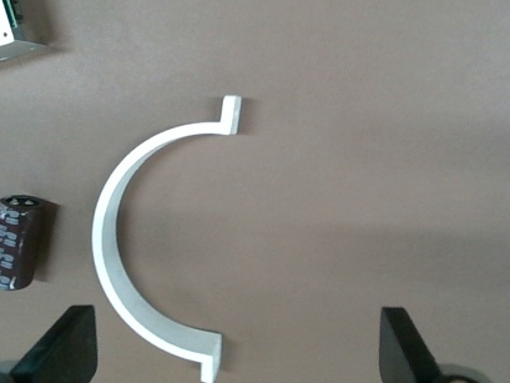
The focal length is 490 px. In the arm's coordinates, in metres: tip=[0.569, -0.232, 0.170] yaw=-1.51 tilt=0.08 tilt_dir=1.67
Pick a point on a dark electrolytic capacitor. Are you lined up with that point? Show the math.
Dark electrolytic capacitor: pixel (19, 216)
Where the gripper would land: (273, 216)
Gap right in the image ≈ -0.172 m
Gap up in the image ≈ 0.005 m
Image right, in the arm's axes = (cos(yaw), sin(yaw)) = (cos(-1.51), sin(-1.51)) = (0.061, -0.998)
Image up, in the arm's axes = (-sin(yaw), cos(yaw)) = (0.998, 0.061)
Move = gap right × image right + gap up × image up = -0.172 × (0.061, -0.998) + 0.005 × (0.998, 0.061) = (-0.006, 0.172) m
Goal = tip + move = (0.569, -0.232) + (-0.006, 0.172) = (0.563, -0.060) m
Length of the move = √((-0.006)² + 0.172²) = 0.172 m
Lined up (within 0.02 m)? 0.172 ≥ 0.02, so no
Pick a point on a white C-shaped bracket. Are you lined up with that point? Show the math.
White C-shaped bracket: pixel (196, 344)
Where the gripper would land: (273, 216)
Gap right in the image ≈ -0.054 m
Gap up in the image ≈ -0.089 m
Image right, in the arm's axes = (cos(yaw), sin(yaw)) = (cos(-1.51), sin(-1.51)) = (0.061, -0.998)
Image up, in the arm's axes = (-sin(yaw), cos(yaw)) = (0.998, 0.061)
Move = gap right × image right + gap up × image up = -0.054 × (0.061, -0.998) + (-0.089) × (0.998, 0.061) = (-0.092, 0.048) m
Goal = tip + move = (0.569, -0.232) + (-0.092, 0.048) = (0.477, -0.184) m
Length of the move = √((-0.092)² + 0.048²) = 0.104 m
Lined up (within 0.02 m)? 0.104 ≥ 0.02, so no
